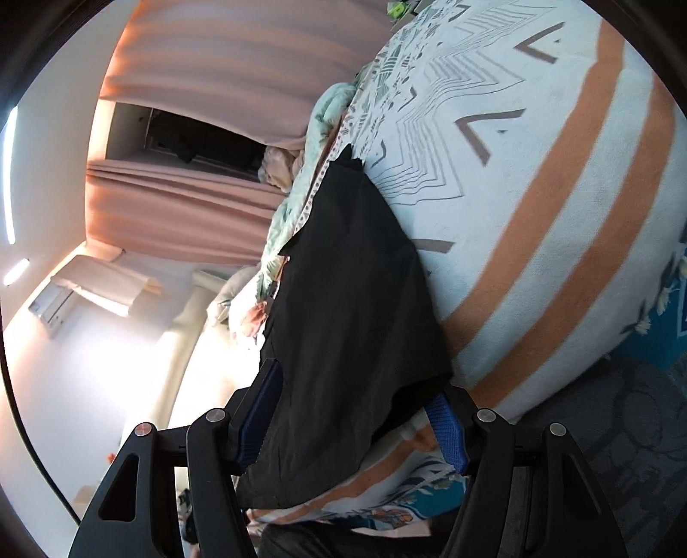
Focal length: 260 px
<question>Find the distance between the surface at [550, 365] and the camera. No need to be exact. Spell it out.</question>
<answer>seventy-nine millimetres</answer>
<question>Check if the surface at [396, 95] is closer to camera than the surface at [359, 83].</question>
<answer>yep</answer>
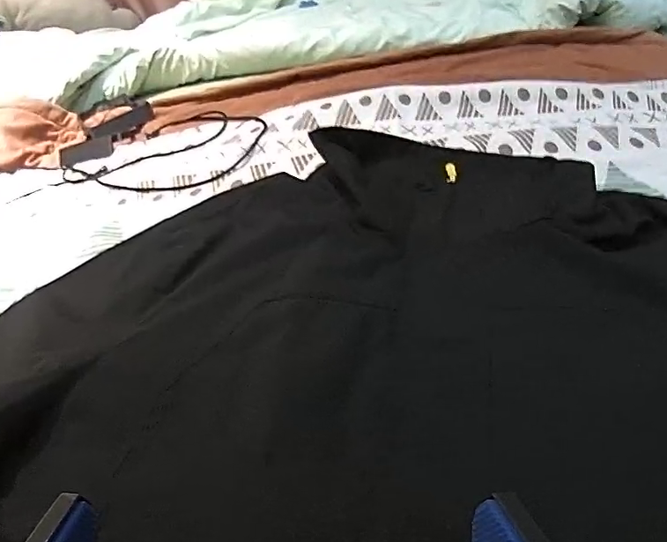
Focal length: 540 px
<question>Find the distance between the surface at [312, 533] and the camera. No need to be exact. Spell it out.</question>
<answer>two hundred nineteen millimetres</answer>
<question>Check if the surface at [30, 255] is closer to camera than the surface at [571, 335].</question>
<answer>nope</answer>
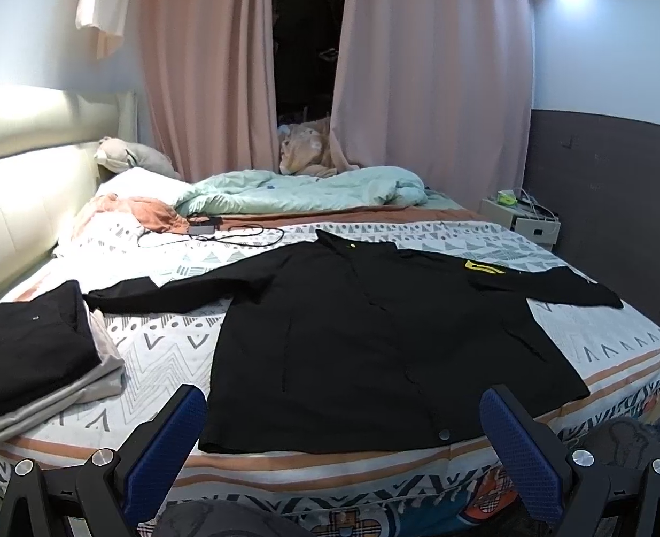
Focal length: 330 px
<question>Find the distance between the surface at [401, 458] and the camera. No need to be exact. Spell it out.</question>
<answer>three hundred forty-four millimetres</answer>
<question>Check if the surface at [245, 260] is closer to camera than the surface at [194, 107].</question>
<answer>yep</answer>
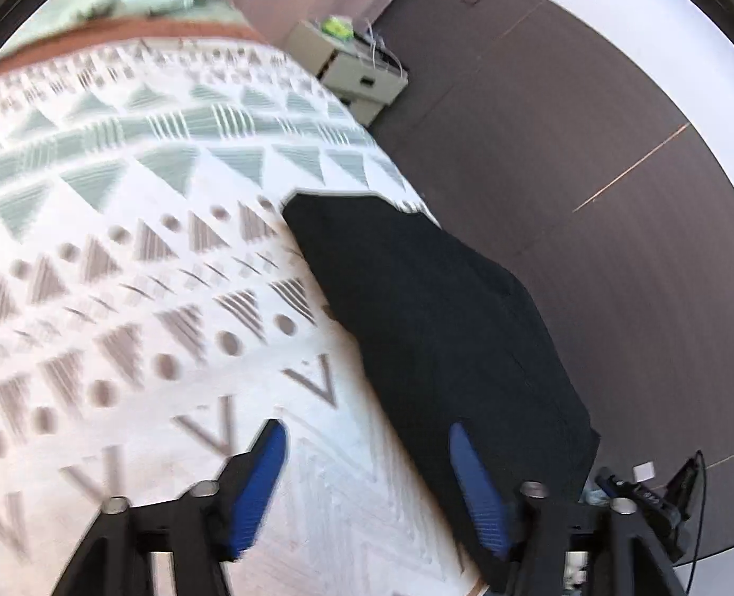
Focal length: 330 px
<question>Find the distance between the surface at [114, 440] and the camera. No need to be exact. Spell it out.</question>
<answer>one hundred forty-one millimetres</answer>
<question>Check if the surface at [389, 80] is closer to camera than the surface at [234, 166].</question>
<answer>nope</answer>
